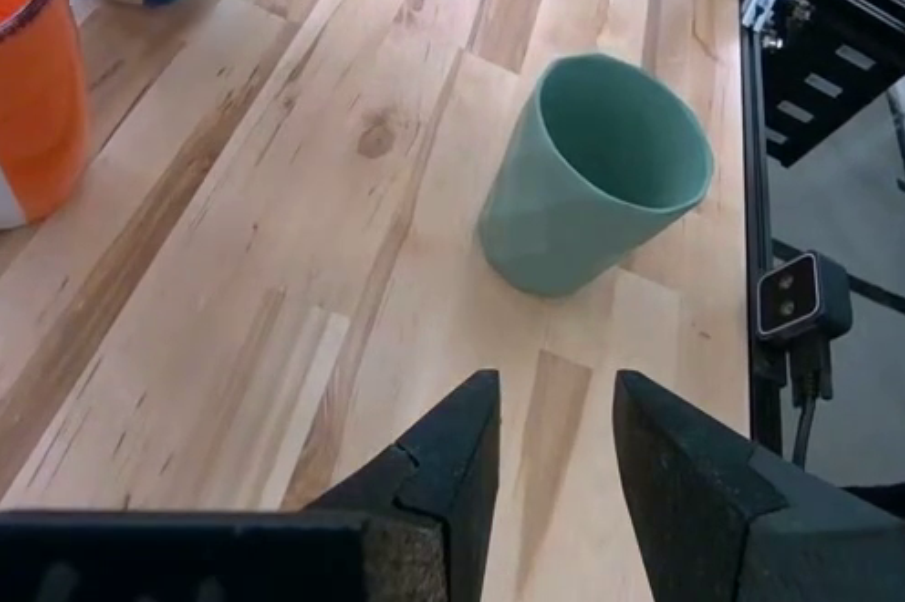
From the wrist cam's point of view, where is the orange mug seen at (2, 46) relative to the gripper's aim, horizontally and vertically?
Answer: left 16.0 cm / up 6.5 cm
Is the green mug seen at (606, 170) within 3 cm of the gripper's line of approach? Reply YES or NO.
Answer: NO
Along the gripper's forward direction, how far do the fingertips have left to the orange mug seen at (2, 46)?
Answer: 8.9 cm
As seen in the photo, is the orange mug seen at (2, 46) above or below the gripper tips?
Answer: above
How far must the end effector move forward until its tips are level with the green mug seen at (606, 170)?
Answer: 23.0 cm
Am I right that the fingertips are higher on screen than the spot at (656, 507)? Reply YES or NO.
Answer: YES
